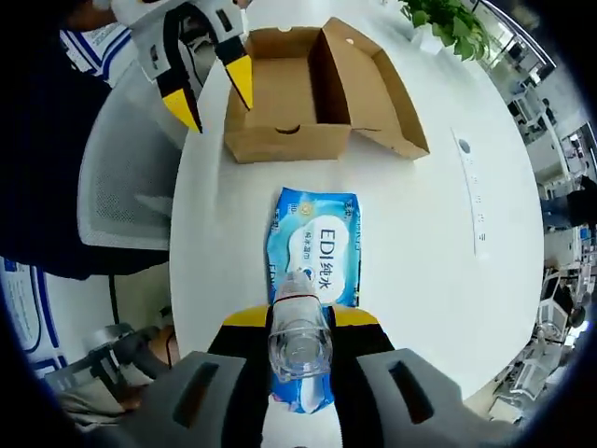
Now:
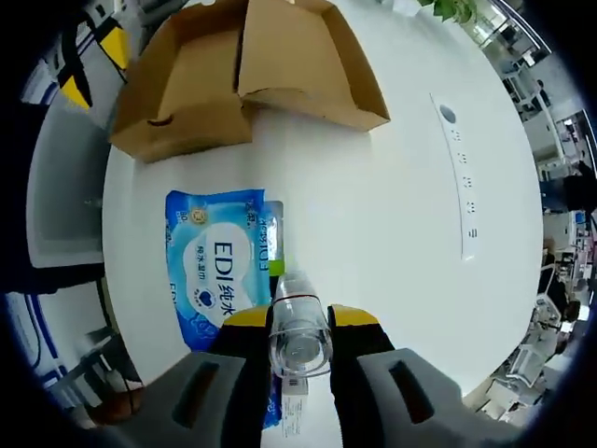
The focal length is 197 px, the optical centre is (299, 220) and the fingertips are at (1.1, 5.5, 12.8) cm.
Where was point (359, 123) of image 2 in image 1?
[408, 154]
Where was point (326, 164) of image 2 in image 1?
[386, 182]
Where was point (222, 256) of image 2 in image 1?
[326, 240]
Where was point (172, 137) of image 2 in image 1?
[285, 145]
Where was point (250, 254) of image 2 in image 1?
[346, 239]
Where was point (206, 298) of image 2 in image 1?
[307, 274]
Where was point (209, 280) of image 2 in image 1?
[312, 259]
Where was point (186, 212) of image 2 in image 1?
[296, 205]
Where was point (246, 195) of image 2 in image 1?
[344, 197]
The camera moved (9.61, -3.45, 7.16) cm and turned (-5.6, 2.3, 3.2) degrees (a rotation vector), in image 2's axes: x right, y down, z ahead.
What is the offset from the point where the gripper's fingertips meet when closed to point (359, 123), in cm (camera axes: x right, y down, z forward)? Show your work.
Match in image 1: (408, 154)
Lens distortion: too large to triangulate
Depth by eye ~ 19.2 cm
Right of the camera ~ 6.6 cm
Down from the camera ~ -10.7 cm
From the fingertips = (right, down, depth) - fingertips = (6.6, -10.7, 19.2) - (1.1, 5.5, 12.8) = (5.5, -16.2, 6.4) cm
Between the fingers? no
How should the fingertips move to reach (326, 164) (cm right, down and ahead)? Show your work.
Match in image 1: (386, 182)
Lens distortion: too large to triangulate
Depth by eye ~ 22.1 cm
Right of the camera ~ 3.1 cm
Down from the camera ~ -6.5 cm
From the fingertips = (right, down, depth) - fingertips = (3.1, -6.5, 22.1) - (1.1, 5.5, 12.8) = (2.0, -12.0, 9.3) cm
Between the fingers? no
